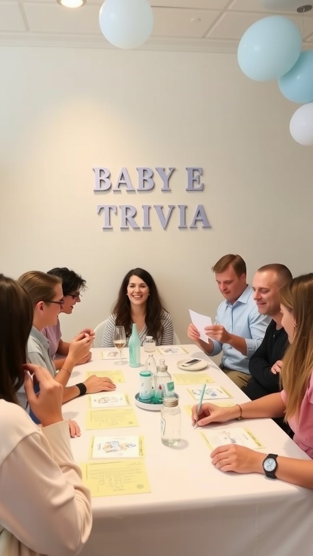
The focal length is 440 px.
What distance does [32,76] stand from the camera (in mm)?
3180

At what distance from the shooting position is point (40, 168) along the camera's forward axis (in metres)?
3.27

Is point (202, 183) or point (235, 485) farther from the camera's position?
point (202, 183)

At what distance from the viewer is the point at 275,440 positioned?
150cm

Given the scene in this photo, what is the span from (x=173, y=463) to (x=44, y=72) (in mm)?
2909

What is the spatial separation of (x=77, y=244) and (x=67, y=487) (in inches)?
101

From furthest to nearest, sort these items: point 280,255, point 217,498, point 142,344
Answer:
point 280,255 > point 142,344 > point 217,498

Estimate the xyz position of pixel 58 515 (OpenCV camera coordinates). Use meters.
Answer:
(-0.20, 0.48, 0.88)

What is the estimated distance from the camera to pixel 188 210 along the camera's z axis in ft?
11.3

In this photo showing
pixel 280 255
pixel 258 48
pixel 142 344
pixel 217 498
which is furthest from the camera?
pixel 280 255

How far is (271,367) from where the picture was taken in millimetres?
2195

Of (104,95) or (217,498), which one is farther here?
(104,95)

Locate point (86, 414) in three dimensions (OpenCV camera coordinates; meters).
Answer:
(-0.28, 0.55, 1.75)

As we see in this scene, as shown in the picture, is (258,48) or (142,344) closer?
(258,48)

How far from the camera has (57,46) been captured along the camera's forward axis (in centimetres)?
316

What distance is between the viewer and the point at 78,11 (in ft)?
8.86

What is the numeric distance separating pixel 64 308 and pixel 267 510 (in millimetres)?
1783

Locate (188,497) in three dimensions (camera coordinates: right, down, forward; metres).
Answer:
(0.09, 0.59, 1.17)

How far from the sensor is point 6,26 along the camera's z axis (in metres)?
2.93

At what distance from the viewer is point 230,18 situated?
288 cm

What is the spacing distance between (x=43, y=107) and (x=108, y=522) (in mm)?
2908

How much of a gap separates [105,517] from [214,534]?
0.99 ft

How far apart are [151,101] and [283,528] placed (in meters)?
2.96
